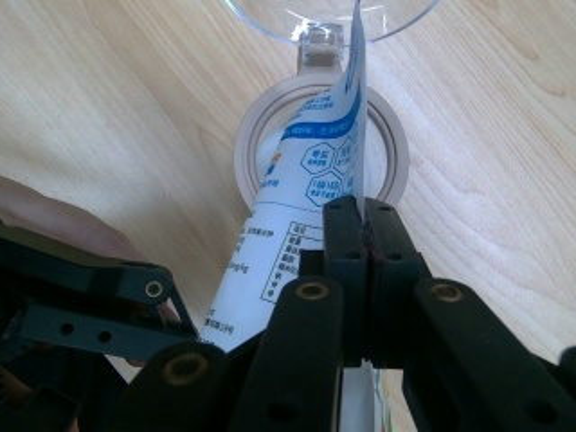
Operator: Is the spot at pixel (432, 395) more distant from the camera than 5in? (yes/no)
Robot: no
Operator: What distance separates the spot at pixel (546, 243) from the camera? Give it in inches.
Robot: 10.4in
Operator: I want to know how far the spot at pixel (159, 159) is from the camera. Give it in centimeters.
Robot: 26.8cm
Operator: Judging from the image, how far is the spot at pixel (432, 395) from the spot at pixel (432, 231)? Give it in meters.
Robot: 0.215m
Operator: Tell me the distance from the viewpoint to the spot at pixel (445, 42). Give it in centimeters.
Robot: 26.9cm
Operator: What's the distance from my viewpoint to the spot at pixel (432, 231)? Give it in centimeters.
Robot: 26.6cm
